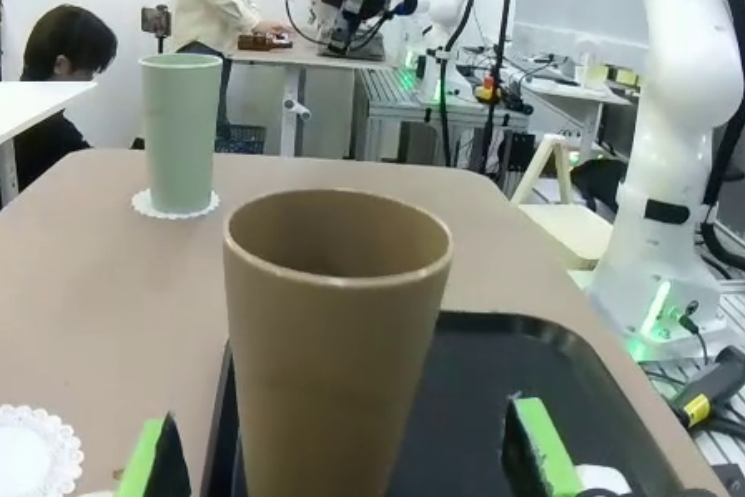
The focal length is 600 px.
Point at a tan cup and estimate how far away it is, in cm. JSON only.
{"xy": [336, 366], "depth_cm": 20.1}
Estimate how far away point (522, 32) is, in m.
2.15
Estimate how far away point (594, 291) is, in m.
0.77
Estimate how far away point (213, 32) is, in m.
2.10
